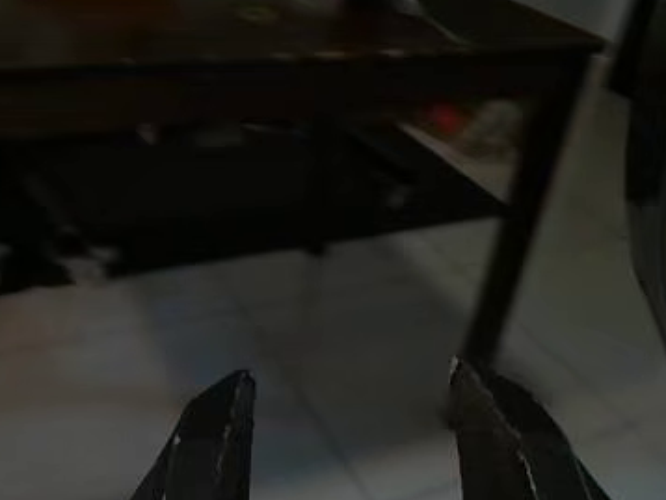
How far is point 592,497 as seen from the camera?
8.1 cm

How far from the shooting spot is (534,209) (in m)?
1.05

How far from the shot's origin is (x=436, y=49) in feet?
2.79

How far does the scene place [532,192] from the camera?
3.417ft

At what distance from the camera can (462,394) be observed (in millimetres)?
126

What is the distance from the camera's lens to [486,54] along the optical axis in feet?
2.86

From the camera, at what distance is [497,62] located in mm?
884

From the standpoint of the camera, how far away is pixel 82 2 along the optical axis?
0.83 metres

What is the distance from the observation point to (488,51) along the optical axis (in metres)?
0.87
